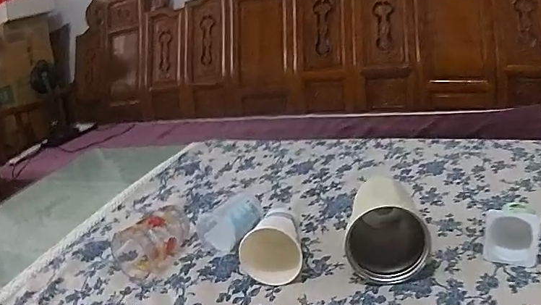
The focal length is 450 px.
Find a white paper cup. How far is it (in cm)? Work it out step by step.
Pixel: (268, 252)
Opposite edges: (263, 218), (275, 285)
Span in the image = √((275 − 263)² + (285 − 218)²) = 68 px
Actual span ≈ 7.8 cm
Distance = focal length × actual span ÷ span in the image = 450 × 7.8 ÷ 68 = 51.6 cm
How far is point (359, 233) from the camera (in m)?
0.48
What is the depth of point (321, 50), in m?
1.54
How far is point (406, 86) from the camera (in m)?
1.47
